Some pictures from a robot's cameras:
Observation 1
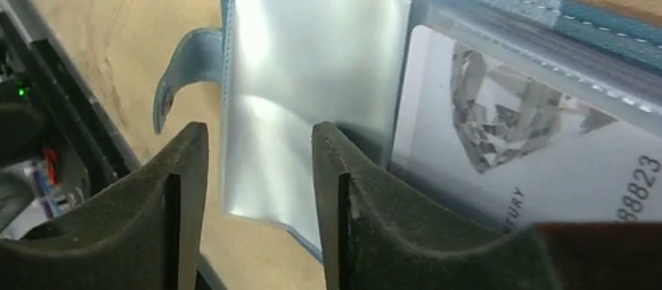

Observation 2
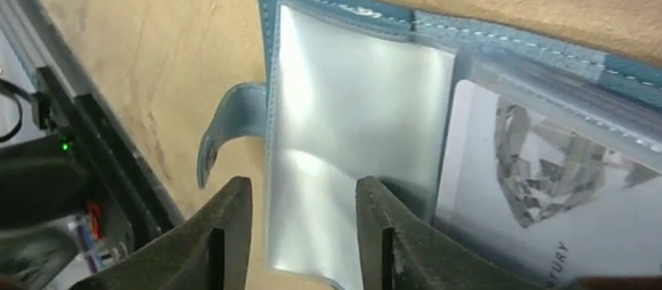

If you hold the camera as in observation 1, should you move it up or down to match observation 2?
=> Up
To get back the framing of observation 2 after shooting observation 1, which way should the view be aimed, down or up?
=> Up
